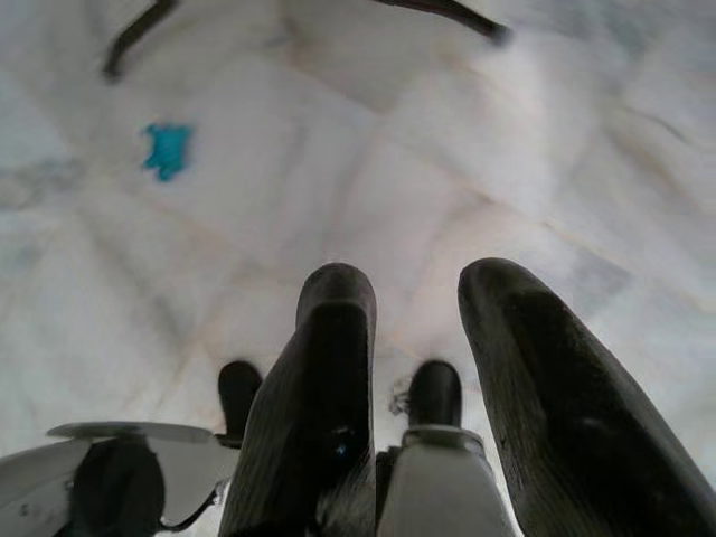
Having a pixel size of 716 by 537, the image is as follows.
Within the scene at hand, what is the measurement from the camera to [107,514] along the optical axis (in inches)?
11.69

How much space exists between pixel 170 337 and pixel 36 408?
0.831ft

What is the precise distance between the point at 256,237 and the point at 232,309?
111 millimetres

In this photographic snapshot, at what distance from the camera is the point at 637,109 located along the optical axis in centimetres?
61.4

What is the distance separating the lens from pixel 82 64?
794 mm

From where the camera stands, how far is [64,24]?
0.813 metres

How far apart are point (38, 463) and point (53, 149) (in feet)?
2.207

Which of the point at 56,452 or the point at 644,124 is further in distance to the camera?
the point at 644,124

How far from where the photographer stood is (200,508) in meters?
0.388

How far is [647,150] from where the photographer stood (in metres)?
0.609

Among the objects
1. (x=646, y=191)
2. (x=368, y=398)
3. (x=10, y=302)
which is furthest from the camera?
(x=10, y=302)

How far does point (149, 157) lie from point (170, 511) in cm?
54.1

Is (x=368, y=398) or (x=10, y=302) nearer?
(x=368, y=398)

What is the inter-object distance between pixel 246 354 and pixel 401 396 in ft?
0.752

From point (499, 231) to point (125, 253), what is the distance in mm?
554

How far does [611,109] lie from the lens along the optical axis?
0.616m

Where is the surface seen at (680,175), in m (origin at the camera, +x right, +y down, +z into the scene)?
(0.433, -0.121, 0.602)

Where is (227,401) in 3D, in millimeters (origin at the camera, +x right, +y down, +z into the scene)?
(-186, 193, 638)

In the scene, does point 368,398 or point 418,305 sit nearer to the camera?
point 368,398

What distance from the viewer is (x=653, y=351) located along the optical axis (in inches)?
23.37

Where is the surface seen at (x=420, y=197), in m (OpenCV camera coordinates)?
(0.087, -0.095, 0.636)

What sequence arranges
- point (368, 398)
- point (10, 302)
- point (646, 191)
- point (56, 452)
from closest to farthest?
1. point (368, 398)
2. point (56, 452)
3. point (646, 191)
4. point (10, 302)

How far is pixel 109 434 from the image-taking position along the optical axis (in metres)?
0.323
